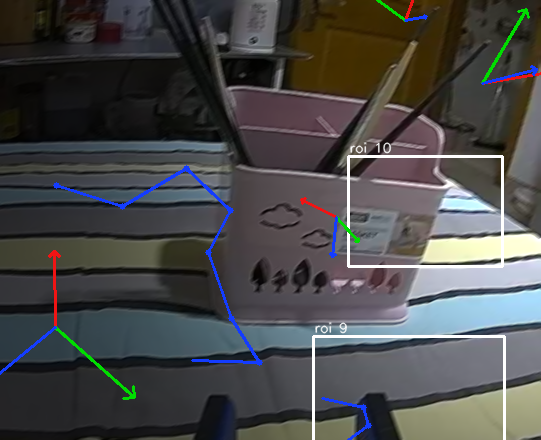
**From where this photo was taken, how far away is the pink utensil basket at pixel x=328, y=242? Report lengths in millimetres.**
324

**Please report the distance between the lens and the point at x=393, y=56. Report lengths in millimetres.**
1989

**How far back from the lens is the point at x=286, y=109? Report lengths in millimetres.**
373

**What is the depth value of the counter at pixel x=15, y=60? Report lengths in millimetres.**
1102

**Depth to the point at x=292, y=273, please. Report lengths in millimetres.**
332

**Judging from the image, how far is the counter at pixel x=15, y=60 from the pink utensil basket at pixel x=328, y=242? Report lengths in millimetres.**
1115

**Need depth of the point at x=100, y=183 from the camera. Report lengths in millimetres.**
505

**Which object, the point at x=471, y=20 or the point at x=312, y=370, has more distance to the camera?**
point at x=471, y=20

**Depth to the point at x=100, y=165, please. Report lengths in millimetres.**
573

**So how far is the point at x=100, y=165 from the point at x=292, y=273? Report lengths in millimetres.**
340

